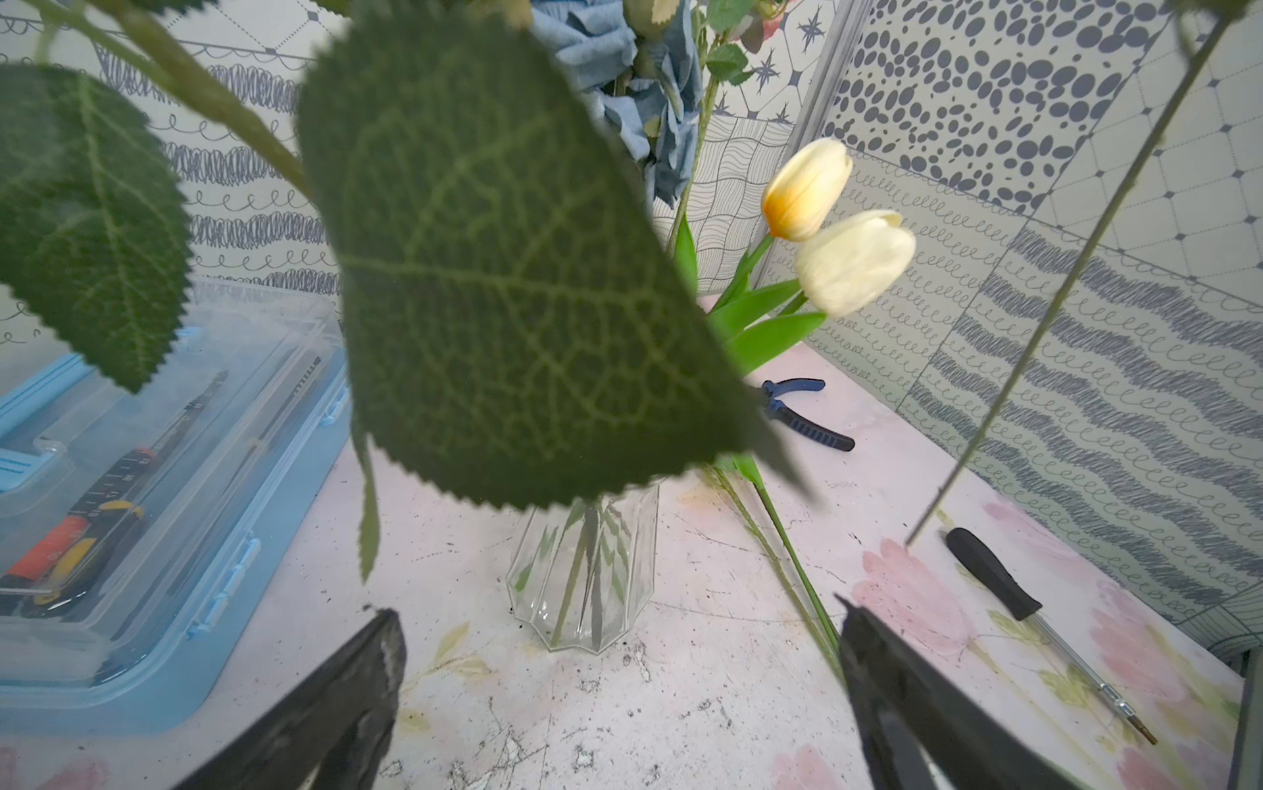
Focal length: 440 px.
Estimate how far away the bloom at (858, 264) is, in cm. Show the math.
Real span ≈ 3.3 cm
Endpoints: (835, 223), (877, 296)
Span in pixels = √((877 − 835)² + (296 − 223)²) = 84 px
Distance from the camera = focal length × real span / span in pixels = 440 × 3.3 / 84 = 17.3 cm
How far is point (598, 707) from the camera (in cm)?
29.9
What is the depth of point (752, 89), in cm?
64.1
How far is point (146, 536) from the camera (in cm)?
23.3
